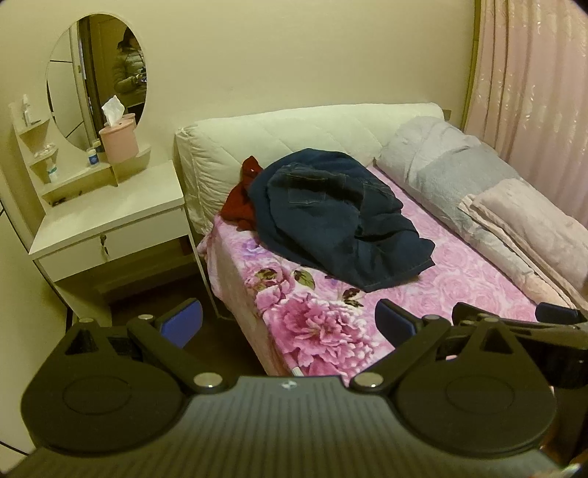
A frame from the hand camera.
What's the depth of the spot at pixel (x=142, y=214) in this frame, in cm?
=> 74.8 cm
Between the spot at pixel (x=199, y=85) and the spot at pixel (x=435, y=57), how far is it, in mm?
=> 1176 mm
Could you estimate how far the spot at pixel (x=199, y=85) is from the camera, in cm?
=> 80.9 cm
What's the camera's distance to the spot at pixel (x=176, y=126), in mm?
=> 864 mm
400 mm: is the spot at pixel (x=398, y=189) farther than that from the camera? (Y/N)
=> Y
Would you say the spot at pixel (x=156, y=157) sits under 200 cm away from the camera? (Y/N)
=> Y
